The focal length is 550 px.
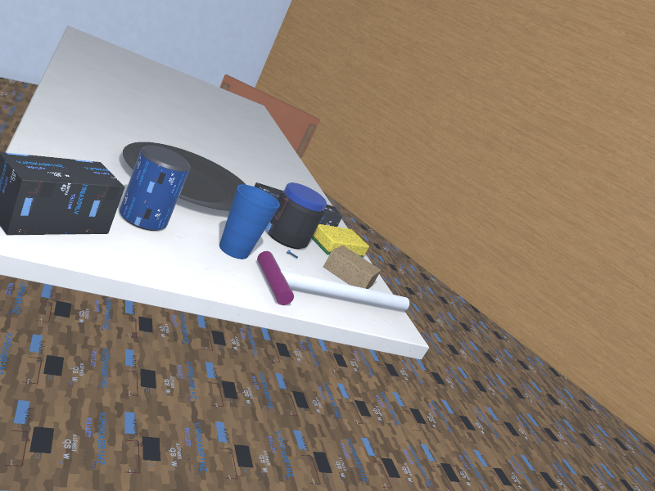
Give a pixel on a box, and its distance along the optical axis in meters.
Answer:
[56, 195], 0.674 meters

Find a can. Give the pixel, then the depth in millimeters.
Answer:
(154, 187), 792 millimeters

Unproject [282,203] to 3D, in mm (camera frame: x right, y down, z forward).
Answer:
(-80, -76, 988)

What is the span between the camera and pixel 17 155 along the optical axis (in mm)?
676

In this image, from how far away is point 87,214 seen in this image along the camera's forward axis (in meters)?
0.72

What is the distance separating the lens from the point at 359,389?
2.27 meters

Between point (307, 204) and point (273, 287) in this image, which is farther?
point (307, 204)

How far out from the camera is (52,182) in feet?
2.17

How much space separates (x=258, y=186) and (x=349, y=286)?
322 mm

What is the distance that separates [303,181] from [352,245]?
1.264 ft

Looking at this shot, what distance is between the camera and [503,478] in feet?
7.21

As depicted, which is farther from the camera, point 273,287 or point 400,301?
point 400,301

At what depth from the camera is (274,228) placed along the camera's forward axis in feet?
3.28

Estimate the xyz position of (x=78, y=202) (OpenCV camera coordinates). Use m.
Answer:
(-0.318, -0.055, 0.702)

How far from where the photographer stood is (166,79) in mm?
1687

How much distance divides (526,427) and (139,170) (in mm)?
2424

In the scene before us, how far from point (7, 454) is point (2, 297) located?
630 millimetres

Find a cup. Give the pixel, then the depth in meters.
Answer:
(247, 220), 0.844 meters

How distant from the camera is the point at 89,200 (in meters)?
0.71

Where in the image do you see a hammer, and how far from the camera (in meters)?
(321,286), 0.885 meters

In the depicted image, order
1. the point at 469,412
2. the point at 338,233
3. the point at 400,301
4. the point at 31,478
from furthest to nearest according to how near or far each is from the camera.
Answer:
the point at 469,412 → the point at 31,478 → the point at 338,233 → the point at 400,301
